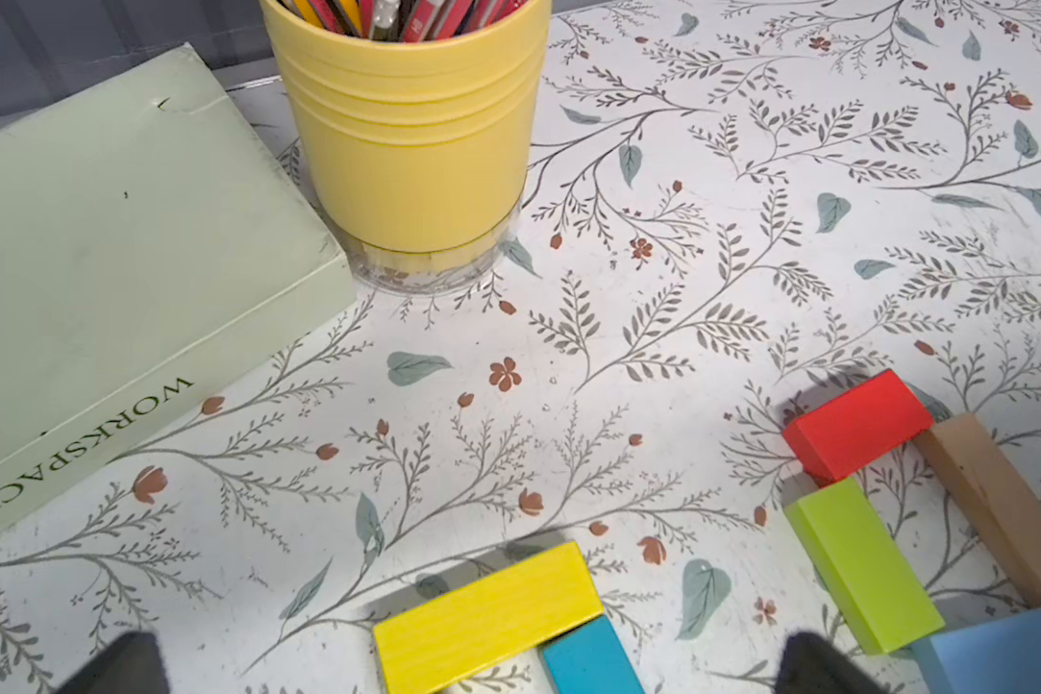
- How broad is the lime green block seen at 886,607? Answer in a sentence.
- My estimate is 3.4 centimeters.
- Camera distance of the lime green block seen at 886,607? Answer in a sentence.
- I'd estimate 26.0 centimeters.
- Can you tell how far the top yellow block seen at 489,620 is from the camera? Answer in a sentence.
- It's about 25.7 centimeters away.
